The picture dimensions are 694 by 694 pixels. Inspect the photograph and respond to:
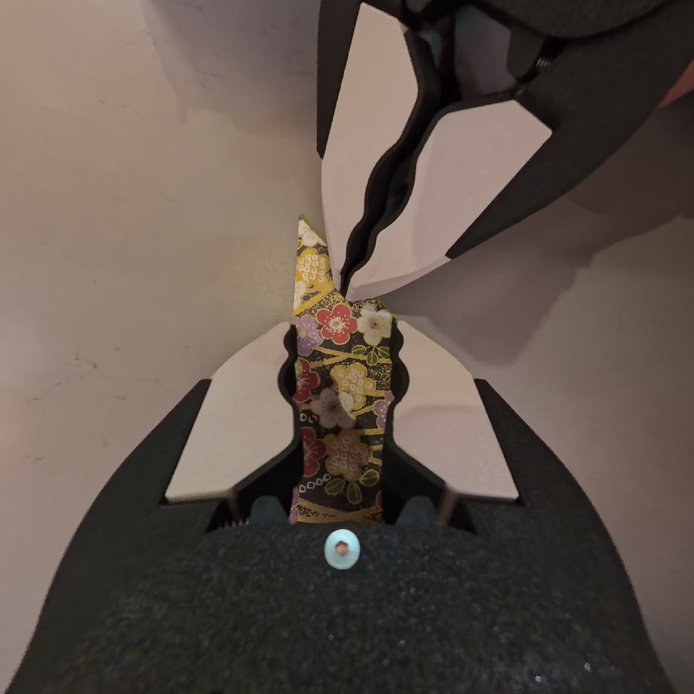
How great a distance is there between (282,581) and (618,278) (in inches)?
7.34

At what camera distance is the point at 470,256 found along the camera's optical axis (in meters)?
0.147

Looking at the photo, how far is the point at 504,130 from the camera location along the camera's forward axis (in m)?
0.075

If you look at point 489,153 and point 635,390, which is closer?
point 489,153

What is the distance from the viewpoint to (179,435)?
0.073 metres

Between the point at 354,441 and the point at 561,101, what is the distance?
0.135 meters

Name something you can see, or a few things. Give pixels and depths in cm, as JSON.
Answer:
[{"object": "paper", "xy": [338, 375], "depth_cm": 14.7}]

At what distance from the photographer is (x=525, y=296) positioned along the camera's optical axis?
145 mm

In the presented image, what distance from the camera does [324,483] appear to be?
14.0cm

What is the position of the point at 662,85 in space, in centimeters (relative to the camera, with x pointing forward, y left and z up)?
(5.8, -6.3, 5.3)

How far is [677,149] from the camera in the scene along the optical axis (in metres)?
0.144

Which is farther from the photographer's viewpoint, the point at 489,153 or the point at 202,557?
the point at 489,153

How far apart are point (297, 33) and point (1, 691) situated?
1.222ft

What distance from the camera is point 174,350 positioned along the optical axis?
152 millimetres

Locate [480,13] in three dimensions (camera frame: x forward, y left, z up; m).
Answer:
(0.077, -0.035, 0.088)

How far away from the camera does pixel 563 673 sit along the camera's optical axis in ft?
0.122

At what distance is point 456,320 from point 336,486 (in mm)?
100

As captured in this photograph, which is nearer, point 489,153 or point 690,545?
point 489,153
